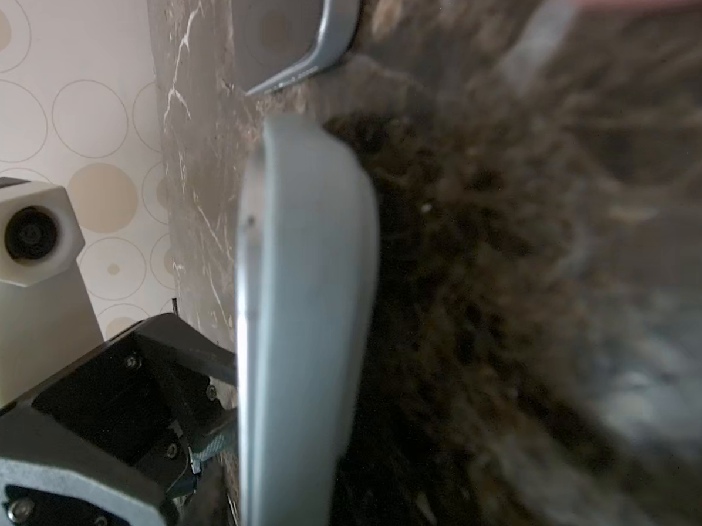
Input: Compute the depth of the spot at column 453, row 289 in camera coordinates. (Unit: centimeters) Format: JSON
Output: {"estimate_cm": 6.6}
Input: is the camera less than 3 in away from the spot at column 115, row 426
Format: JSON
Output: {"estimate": false}
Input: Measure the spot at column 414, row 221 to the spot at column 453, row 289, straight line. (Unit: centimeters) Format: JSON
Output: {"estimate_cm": 1.3}
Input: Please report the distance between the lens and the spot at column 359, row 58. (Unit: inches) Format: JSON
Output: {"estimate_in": 3.1}
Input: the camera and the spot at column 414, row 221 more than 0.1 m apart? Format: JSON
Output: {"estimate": false}
